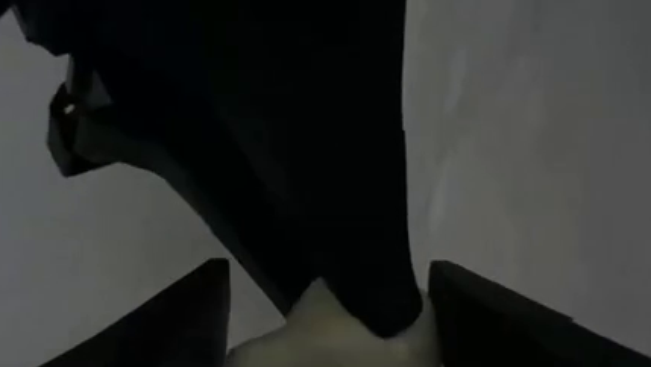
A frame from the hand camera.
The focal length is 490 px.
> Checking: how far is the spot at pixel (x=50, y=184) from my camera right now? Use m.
0.236 m from the camera.
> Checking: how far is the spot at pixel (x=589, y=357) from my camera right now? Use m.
0.066 m from the camera.
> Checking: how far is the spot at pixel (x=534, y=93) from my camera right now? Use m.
0.287 m from the camera.
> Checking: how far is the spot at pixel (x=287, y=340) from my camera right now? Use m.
0.099 m from the camera.
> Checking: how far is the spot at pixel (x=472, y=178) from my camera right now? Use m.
0.262 m from the camera.
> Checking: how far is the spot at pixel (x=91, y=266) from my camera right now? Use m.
0.223 m from the camera.
